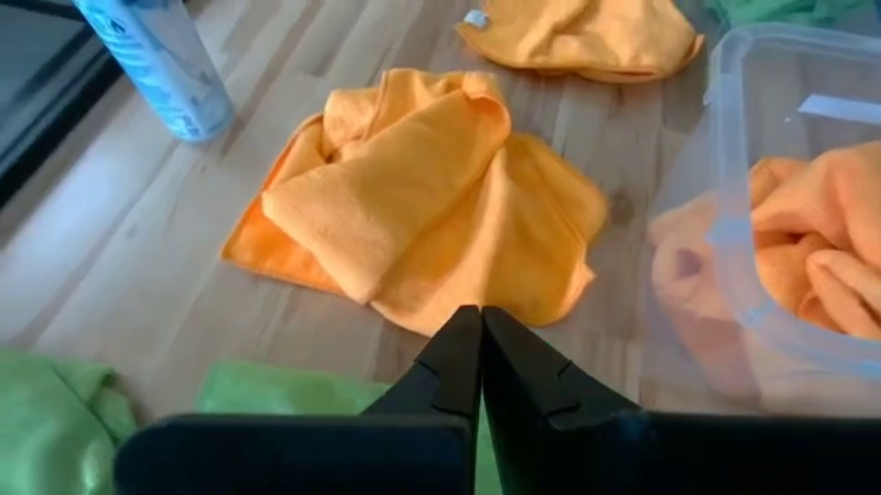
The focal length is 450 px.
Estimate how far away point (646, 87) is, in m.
0.424
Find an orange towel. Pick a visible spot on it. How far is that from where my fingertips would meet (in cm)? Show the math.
Where the fingertips would meet: pixel (485, 329), depth ≈ 11.0 cm
Orange towel: pixel (428, 193), depth ≈ 31.8 cm
Ahead = object depth - fingertip depth = 31.8 - 11.0 = 20.8 cm
Right of the fingertips ≈ -2.1 cm
Down from the fingertips ≈ -6.1 cm
Straight-line distance = sqrt(ahead^2 + right^2 + down^2) = sqrt(20.8^2 + (-2.1)^2 + (-6.1)^2) = 21.8 cm
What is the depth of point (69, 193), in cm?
35.7
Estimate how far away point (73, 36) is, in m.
1.709
